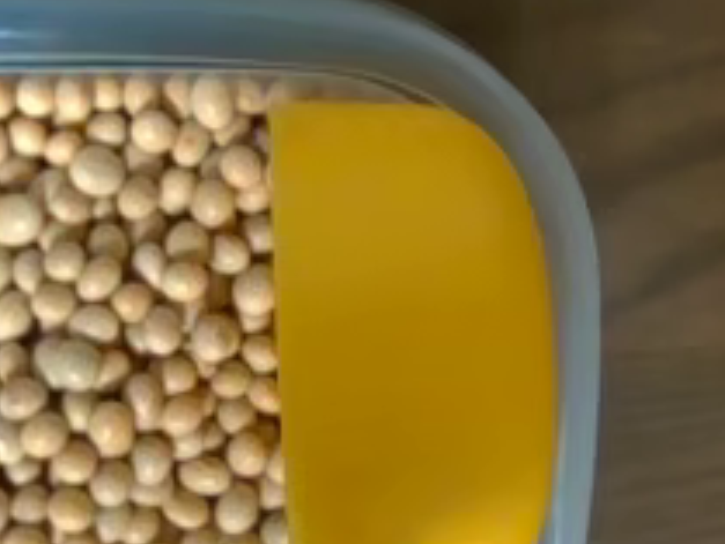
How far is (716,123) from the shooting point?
22.8cm

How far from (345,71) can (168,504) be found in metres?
0.070

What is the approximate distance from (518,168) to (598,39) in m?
0.083

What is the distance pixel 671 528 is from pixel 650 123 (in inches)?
3.51

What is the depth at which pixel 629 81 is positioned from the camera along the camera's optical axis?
222 mm

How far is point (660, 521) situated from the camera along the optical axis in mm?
248

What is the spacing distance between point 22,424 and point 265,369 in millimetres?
36

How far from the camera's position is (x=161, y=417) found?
16.4 cm

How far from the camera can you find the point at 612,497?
24.4 cm

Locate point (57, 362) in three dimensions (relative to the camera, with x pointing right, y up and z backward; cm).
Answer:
(-4.3, -1.3, -15.5)

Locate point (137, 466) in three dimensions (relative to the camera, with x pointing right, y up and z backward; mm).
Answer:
(-33, -29, -164)

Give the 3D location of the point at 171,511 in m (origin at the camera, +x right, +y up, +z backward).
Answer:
(-0.029, -0.036, -0.168)

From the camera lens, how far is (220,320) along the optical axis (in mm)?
162

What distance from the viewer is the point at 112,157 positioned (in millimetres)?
157

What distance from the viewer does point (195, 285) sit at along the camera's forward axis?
0.520 ft

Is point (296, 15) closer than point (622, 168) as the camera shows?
Yes

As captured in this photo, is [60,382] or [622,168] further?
[622,168]

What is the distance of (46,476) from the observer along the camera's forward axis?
0.163 meters
